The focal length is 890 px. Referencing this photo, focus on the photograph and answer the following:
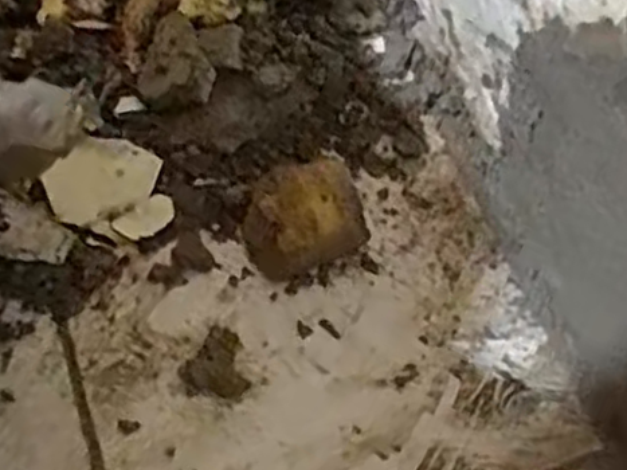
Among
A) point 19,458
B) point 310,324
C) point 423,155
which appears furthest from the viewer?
point 423,155

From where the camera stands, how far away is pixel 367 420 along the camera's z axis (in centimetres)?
55.9

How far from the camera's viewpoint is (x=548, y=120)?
0.543 meters

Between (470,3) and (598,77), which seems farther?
(470,3)

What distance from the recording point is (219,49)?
629mm

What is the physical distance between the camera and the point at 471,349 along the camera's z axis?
588mm

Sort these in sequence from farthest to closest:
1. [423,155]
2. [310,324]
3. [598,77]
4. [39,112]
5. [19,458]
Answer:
[423,155] → [310,324] → [19,458] → [598,77] → [39,112]

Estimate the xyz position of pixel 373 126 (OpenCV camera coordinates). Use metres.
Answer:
(0.045, -0.080, 0.660)

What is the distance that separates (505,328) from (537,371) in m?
0.035

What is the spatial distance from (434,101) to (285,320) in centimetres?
21.5

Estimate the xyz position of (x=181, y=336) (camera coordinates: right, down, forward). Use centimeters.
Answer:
(-8.5, 6.6, 57.7)

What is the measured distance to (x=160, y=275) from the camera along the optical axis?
0.598 m

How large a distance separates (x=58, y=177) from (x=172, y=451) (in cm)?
19.1

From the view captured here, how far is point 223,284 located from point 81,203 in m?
0.108

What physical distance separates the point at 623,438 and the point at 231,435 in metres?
0.243

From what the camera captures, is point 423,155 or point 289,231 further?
point 423,155

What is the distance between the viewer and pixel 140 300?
0.588 meters

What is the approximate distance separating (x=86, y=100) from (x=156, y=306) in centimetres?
15.5

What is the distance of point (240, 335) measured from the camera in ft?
1.909

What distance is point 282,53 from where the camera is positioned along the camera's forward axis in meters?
0.643

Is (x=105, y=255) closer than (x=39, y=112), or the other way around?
(x=39, y=112)

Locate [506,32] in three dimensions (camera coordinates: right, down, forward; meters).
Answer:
(0.121, -0.127, 0.559)

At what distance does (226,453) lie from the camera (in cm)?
54.5
